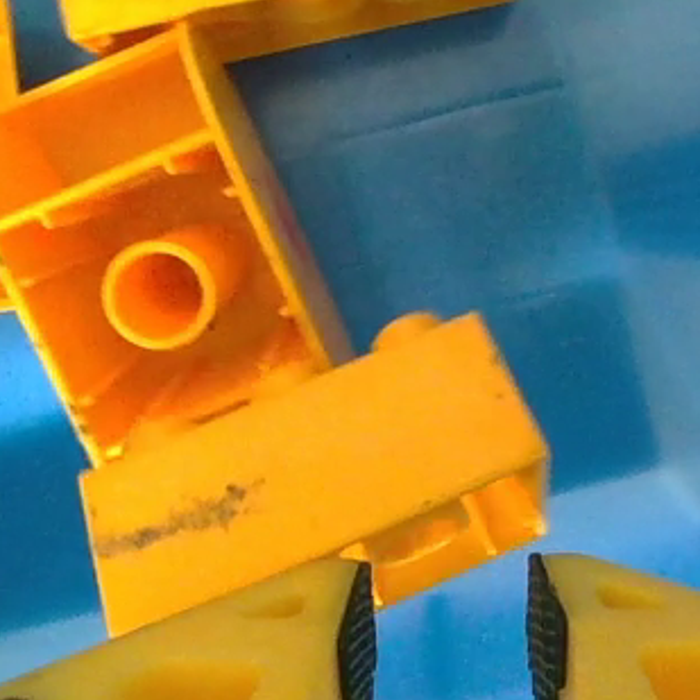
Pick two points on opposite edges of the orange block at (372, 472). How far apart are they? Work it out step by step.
Real size ~ 4.5 cm
Opposite edges: (101, 597), (524, 403)
Size in the image = sqrt((524 - 101)**2 + (597 - 403)**2) = 465 px
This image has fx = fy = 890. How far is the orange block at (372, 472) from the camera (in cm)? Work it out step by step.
Depth = focal length * real size / size in the image = 890 * 4.5 / 465 = 8.6 cm
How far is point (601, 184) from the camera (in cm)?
14.9
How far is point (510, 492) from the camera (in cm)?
9.3
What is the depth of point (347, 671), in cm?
7.4
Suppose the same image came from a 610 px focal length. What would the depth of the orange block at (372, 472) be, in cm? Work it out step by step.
Depth = focal length * real size / size in the image = 610 * 4.5 / 465 = 5.9 cm
